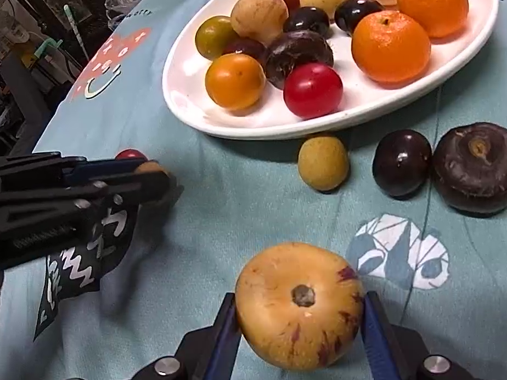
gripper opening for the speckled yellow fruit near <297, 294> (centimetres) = 4.2
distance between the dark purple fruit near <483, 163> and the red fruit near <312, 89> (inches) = 3.6
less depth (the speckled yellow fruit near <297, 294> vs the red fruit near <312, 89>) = speckled yellow fruit
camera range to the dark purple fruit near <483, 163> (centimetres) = 12.6
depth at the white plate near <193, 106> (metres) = 0.218
